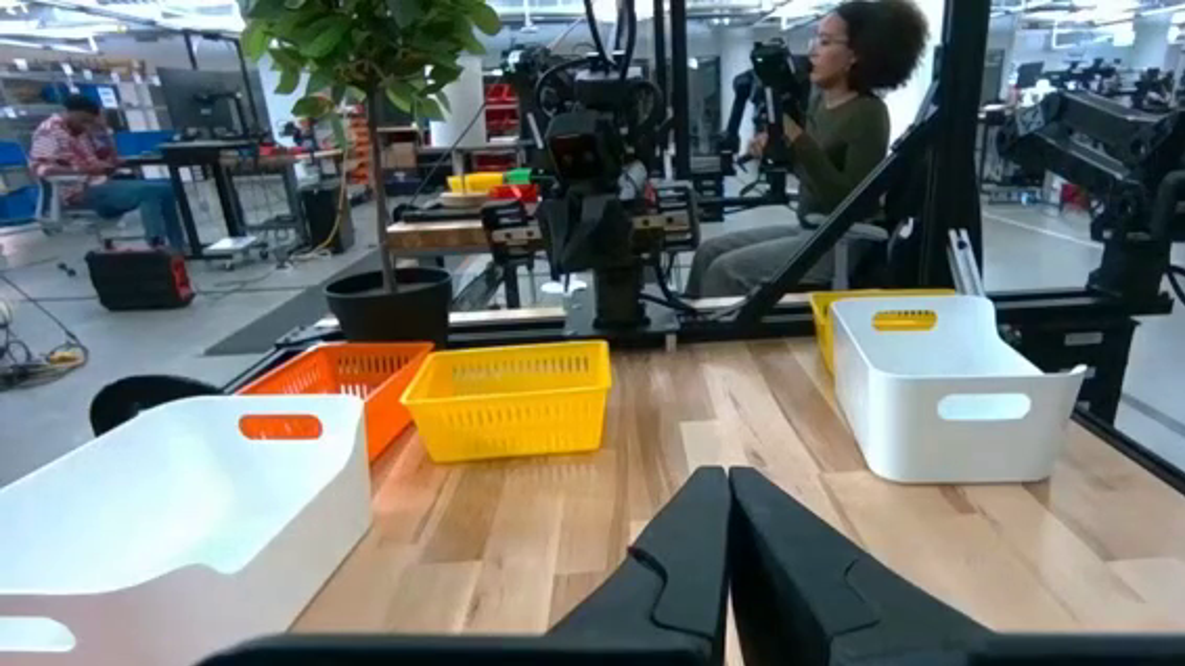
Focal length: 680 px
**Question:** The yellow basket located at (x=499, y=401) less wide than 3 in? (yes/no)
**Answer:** No.

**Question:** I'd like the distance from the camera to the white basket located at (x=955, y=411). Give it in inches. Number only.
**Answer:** 18

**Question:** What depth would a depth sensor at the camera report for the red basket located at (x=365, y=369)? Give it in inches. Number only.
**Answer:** 25

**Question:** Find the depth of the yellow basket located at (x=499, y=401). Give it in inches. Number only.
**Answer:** 20

